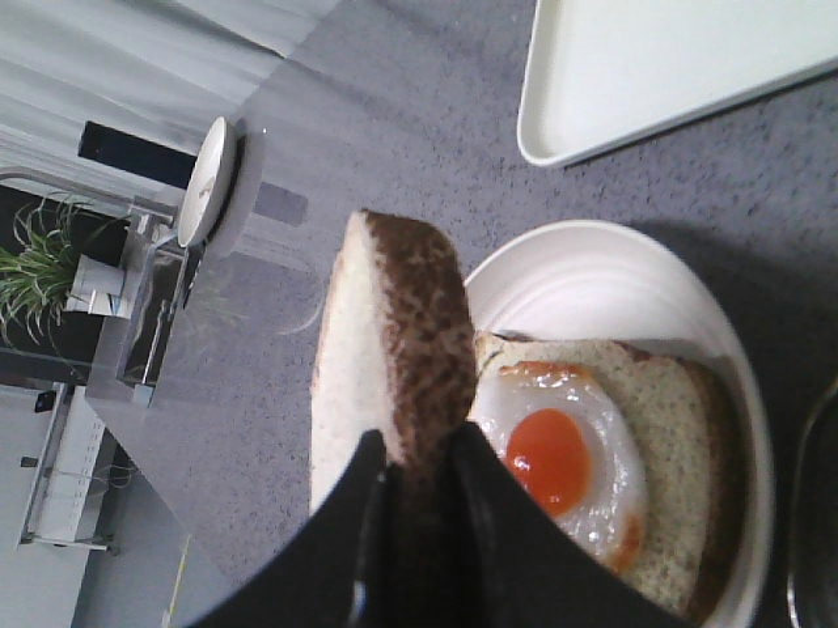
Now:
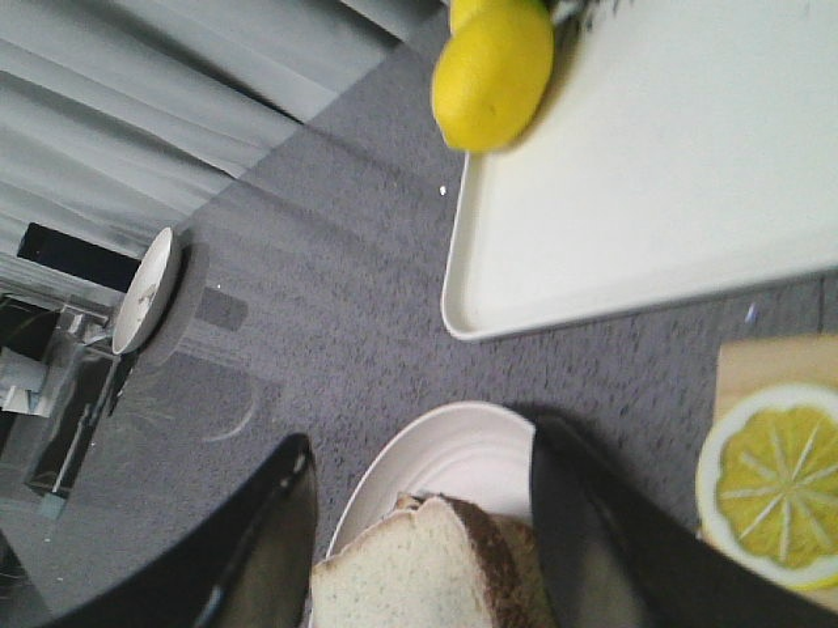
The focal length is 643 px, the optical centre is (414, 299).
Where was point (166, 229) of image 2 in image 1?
[220, 119]
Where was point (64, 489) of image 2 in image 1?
[152, 381]
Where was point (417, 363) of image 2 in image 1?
[490, 205]
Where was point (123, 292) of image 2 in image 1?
[184, 189]
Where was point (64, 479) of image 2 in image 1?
[151, 370]
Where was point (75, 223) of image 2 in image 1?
[131, 122]
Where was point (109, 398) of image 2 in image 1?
[182, 292]
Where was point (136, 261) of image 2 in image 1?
[193, 156]
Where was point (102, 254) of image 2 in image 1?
[161, 153]
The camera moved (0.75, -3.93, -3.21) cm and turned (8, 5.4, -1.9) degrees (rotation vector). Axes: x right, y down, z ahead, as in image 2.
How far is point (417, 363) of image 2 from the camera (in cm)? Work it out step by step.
In image 1: (490, 205)
Lens distortion: small
With the camera's turn undone = (490, 205) rotated by (-8, -5.4, 1.9) degrees = (430, 297)
Parallax in y = 297 − 363 = -66 px
Pixels from centre = 297 − 299 = -2 px
Depth = (focal length × move down − pixels from centre × move ahead) ÷ parallax = (643 × (-3.93) − (-2) × (-3.21)) ÷ (-66) = (-2526.99 − 6.42) ÷ (-66) = -2533.41 ÷ (-66) = 38.4 cm
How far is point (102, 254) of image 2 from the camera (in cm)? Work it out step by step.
In image 1: (161, 153)
Lens distortion: small
With the camera's turn undone = (161, 153) rotated by (-8, -5.4, 1.9) degrees = (99, 232)
Parallax in y = 232 − 254 = -22 px
Pixels from centre = 232 − 299 = -67 px
Depth = (focal length × move down − pixels from centre × move ahead) ÷ parallax = (643 × (-3.93) − (-67) × (-3.21)) ÷ (-22) = (-2526.99 − 215.07) ÷ (-22) = -2742.06 ÷ (-22) = 124.6 cm
